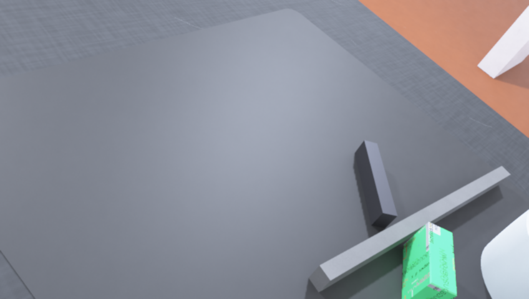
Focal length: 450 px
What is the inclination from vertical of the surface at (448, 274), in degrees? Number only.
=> 90
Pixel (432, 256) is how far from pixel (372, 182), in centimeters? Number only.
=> 8.3
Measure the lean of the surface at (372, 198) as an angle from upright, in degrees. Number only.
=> 0
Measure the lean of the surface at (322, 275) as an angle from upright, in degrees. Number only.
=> 1
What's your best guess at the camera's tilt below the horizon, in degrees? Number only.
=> 42
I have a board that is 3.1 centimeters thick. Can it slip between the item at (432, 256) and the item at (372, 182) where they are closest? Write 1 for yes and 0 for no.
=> 0
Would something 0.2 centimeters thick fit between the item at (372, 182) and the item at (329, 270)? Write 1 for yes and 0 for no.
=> 1
